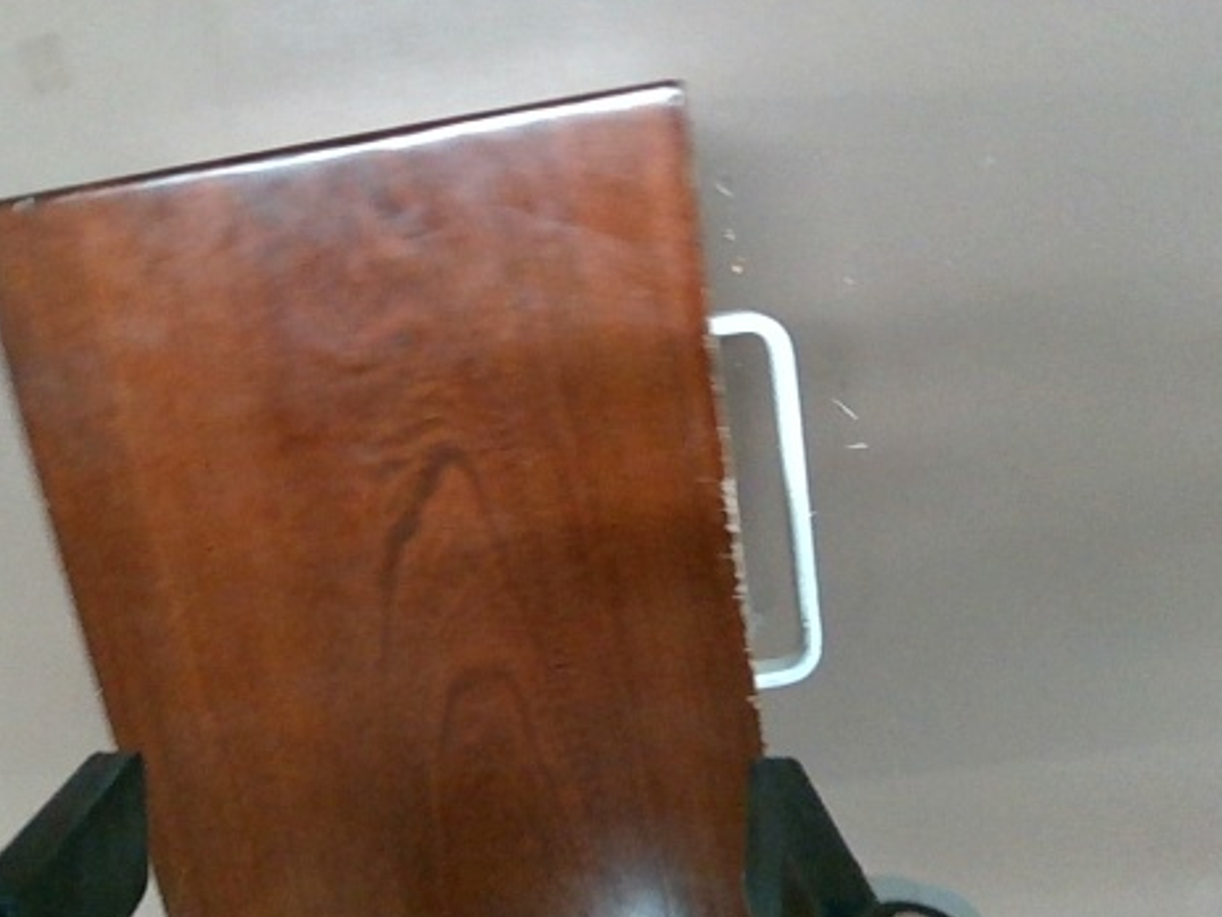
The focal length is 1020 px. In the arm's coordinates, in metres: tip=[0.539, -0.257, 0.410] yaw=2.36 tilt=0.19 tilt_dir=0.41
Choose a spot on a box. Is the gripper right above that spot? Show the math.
Box: pixel (377, 570)
Where the gripper would land: (526, 415)
Gap right in the picture ≈ -0.057 m
Gap up in the picture ≈ -0.061 m
Picture right, in the arm's axes = (cos(yaw), sin(yaw)) = (cos(2.36), sin(2.36)) = (-0.710, 0.704)
Picture up, in the arm's axes = (-sin(yaw), cos(yaw)) = (-0.704, -0.710)
Move = gap right × picture right + gap up × picture up = -0.057 × (-0.710, 0.704) + (-0.061) × (-0.704, -0.710) = (0.083, 0.003) m
Target = tip + move = (0.539, -0.257) + (0.083, 0.003) = (0.622, -0.254) m
Length of the move = √(0.083² + 0.003²) = 0.083 m
Lined up (within 0.02 m)? 0.083 ≥ 0.02, so no
